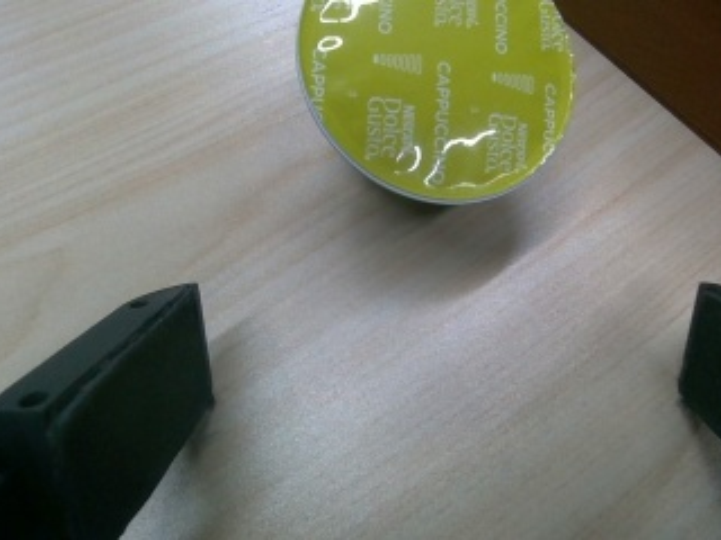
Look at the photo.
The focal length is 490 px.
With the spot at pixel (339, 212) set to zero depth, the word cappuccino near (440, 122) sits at -3.2 centimetres.
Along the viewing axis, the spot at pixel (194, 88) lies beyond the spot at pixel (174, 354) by 6.3 centimetres.
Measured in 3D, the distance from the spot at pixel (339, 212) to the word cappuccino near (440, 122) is 4.0 centimetres.
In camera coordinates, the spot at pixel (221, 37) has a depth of 15.0 centimetres.
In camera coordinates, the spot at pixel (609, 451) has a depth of 9.2 centimetres.
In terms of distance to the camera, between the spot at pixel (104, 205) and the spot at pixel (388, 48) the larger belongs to the spot at pixel (104, 205).
